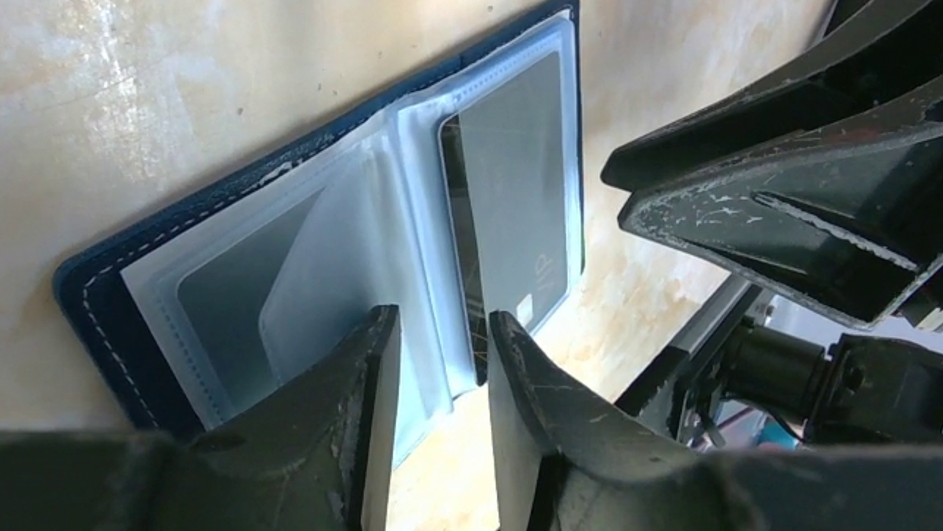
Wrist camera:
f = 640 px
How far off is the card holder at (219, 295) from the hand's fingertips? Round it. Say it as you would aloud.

Five centimetres.

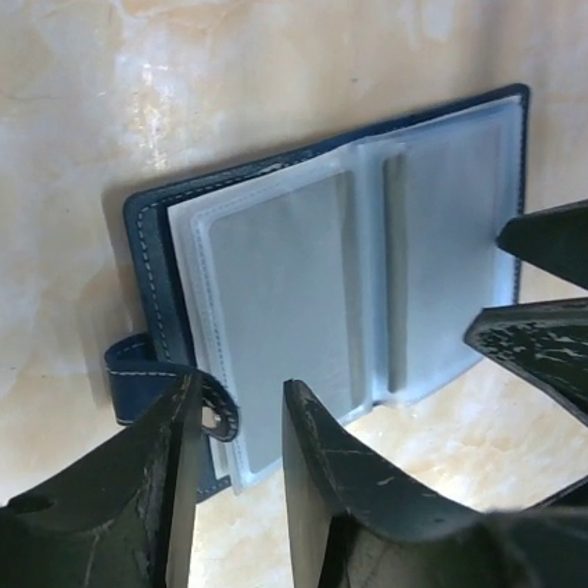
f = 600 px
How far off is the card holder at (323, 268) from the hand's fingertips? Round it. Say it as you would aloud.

Six centimetres.

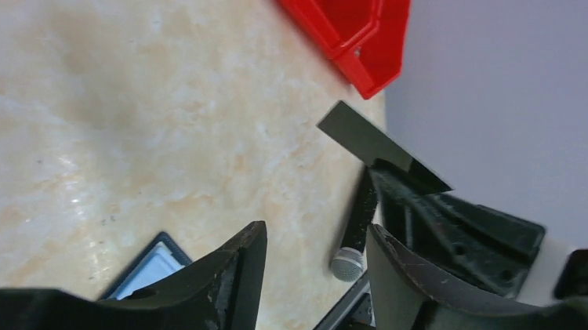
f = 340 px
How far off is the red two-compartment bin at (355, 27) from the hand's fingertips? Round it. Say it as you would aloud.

Thirty-seven centimetres.

